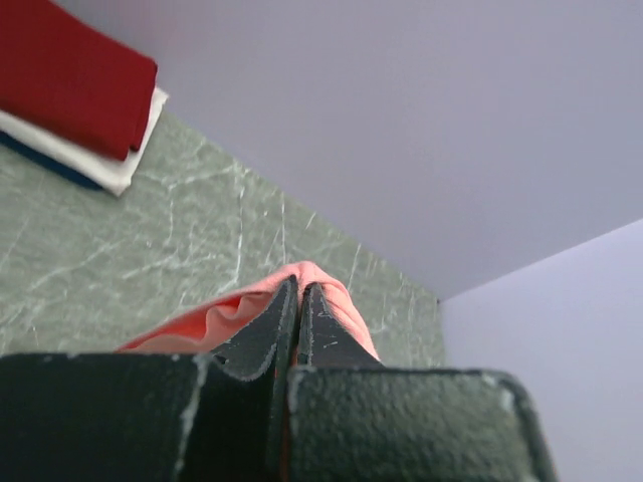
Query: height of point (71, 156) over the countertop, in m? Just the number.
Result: 0.046
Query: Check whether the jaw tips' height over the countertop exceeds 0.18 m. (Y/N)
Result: Y
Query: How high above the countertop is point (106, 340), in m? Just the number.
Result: 0.000
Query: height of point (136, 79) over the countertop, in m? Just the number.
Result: 0.077
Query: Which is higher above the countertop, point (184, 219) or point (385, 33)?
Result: point (385, 33)
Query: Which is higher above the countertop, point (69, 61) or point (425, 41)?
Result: point (425, 41)
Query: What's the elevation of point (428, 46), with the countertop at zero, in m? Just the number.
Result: 0.389
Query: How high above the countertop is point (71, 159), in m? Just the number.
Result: 0.045
